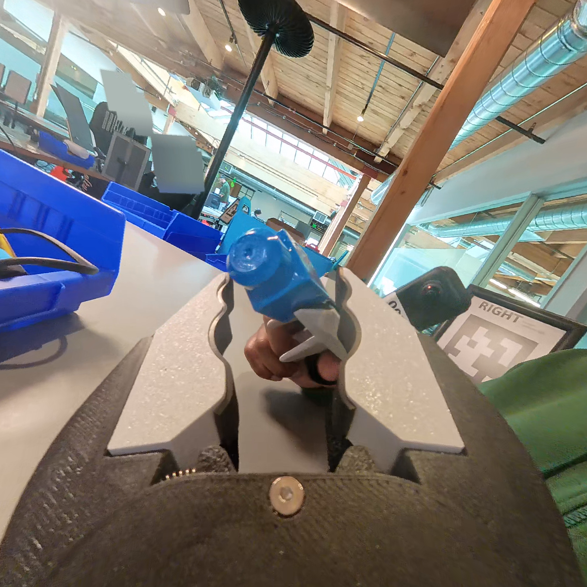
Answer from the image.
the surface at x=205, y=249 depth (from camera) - 0.902 metres
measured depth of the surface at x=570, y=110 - 2.732 metres
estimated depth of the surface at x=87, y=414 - 0.066 metres
